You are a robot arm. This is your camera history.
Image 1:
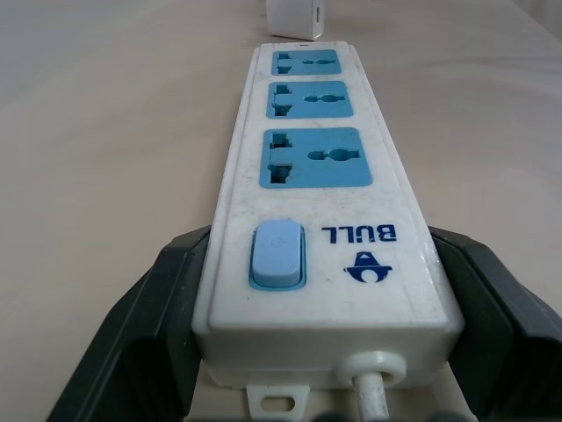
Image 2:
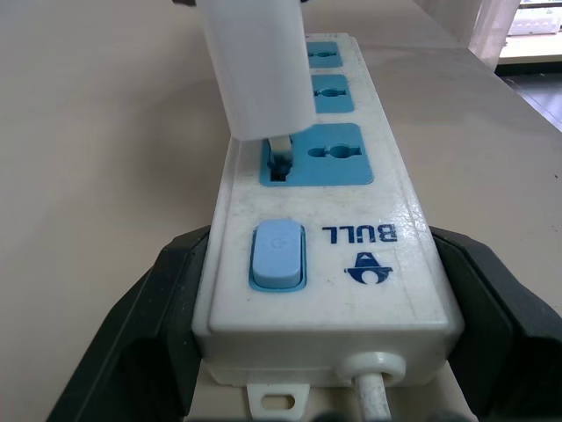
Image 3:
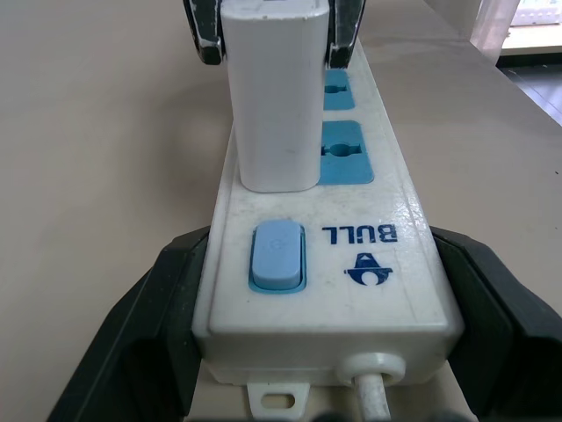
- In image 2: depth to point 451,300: 72mm
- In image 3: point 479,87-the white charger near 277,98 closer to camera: the white charger near 277,98
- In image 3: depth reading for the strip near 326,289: 76mm
